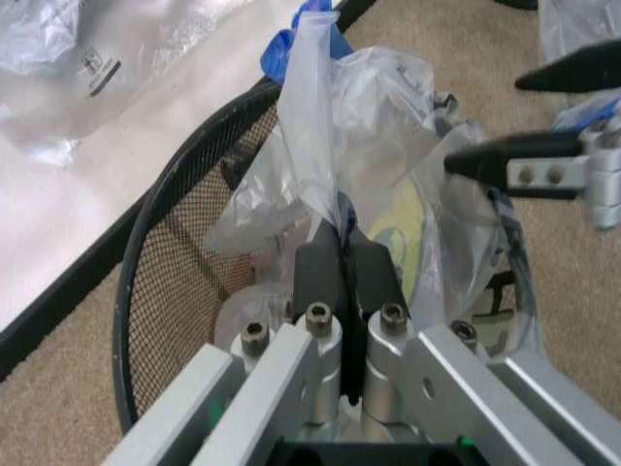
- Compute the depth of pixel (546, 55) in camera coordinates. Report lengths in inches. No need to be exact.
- Its depth is about 18 in.
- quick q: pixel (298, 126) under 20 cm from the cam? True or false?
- True
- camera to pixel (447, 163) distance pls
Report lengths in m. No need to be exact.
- The depth is 0.17 m.
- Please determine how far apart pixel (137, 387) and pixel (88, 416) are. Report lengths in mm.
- That's roughly 308 mm.
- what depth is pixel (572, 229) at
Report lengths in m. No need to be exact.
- It's roughly 0.44 m from the lens.
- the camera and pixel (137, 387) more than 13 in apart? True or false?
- False
